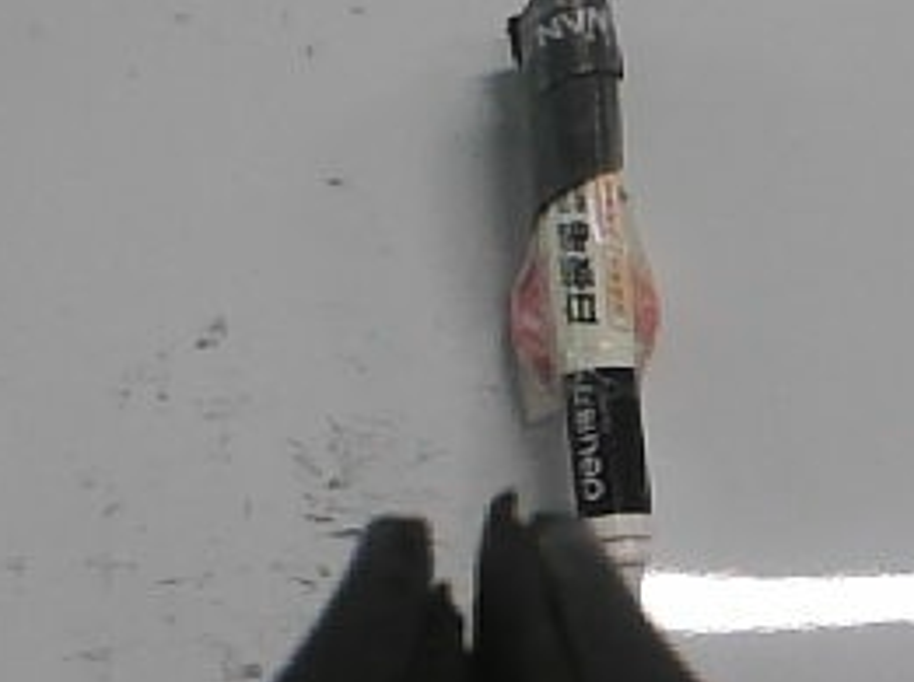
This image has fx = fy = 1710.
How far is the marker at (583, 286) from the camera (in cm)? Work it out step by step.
Physical size ≈ 2.7 cm
Opposite edges: (515, 287), (652, 286)
Apparent size = √((652 − 515)² + (287 − 286)²) = 137 px
Distance = focal length × physical size ÷ apparent size = 1710 × 2.7 ÷ 137 = 33.7 cm
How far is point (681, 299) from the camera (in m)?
0.356
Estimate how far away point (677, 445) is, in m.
0.348
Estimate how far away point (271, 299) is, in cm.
35.5
